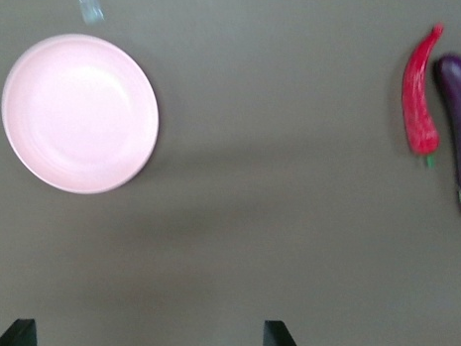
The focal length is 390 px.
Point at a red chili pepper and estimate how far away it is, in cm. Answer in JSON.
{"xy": [422, 134], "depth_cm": 48.6}
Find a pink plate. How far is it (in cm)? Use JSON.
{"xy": [80, 120], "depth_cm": 50.4}
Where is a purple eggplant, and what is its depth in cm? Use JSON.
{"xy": [460, 82], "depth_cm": 46.3}
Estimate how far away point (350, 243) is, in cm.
54.8
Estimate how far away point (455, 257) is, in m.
0.550
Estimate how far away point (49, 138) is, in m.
0.511
